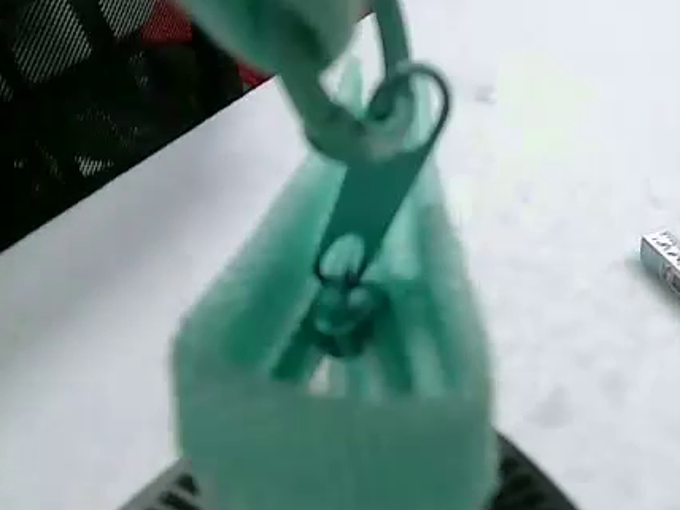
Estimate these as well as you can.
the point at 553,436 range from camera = 0.305 m
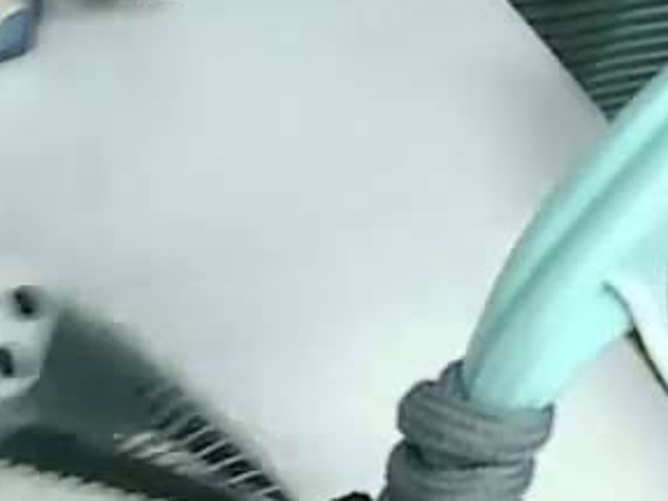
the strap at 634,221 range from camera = 0.115 m
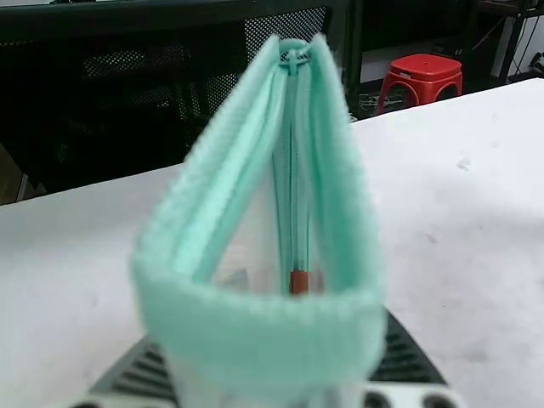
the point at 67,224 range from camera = 0.384 m
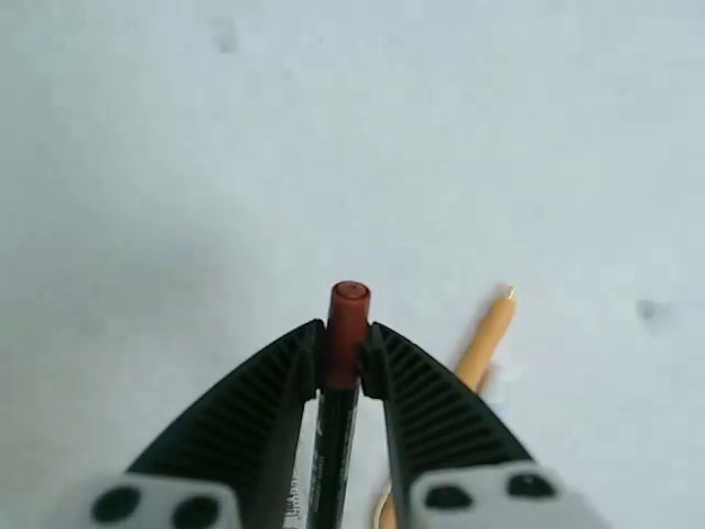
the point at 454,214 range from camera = 0.223 m
